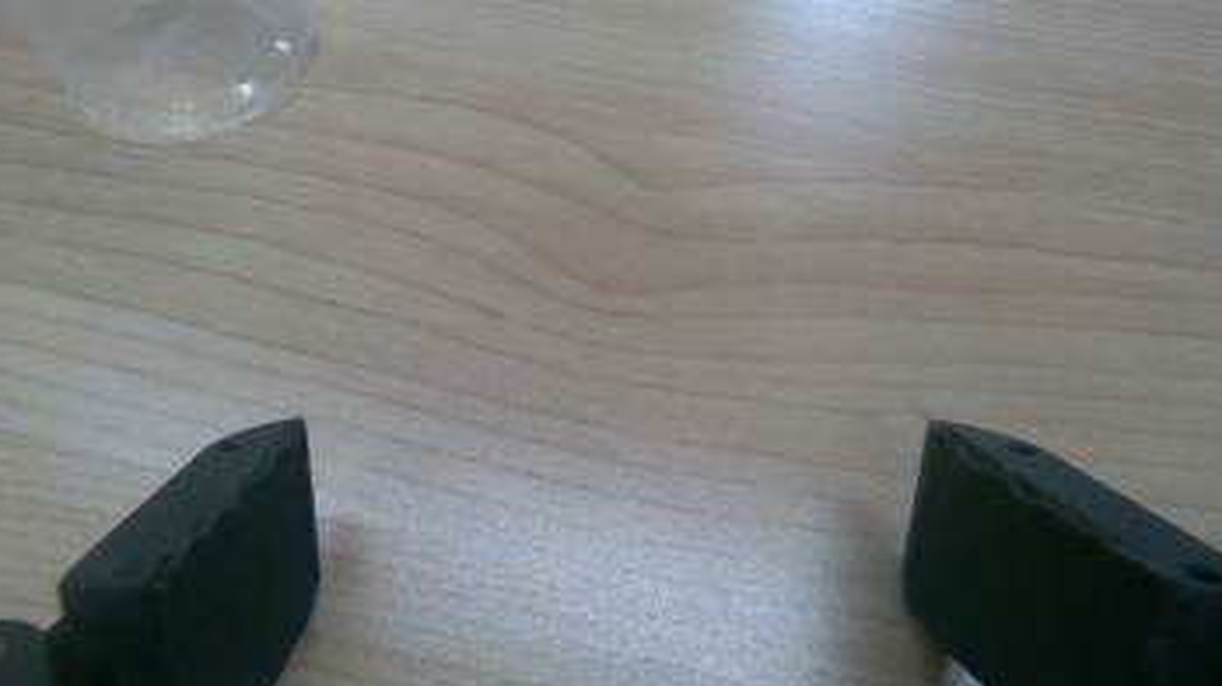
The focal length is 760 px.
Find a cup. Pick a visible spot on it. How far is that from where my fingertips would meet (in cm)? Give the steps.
Where the fingertips would meet: at (605, 463), depth ~ 11.2 cm
Cup: at (176, 68), depth ~ 15.3 cm
Forward = object depth - fingertip depth = 15.3 - 11.2 = 4.1 cm
Right of the fingertips ~ -8.3 cm
Down from the fingertips ~ -7.8 cm
Total distance = sqrt(forward**2 + right**2 + down**2) = sqrt(4.1**2 + (-8.3)**2 + (-7.8)**2) = 12.1 cm
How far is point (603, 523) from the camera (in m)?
0.11
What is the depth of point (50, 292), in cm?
12.7
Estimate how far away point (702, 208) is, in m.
0.14
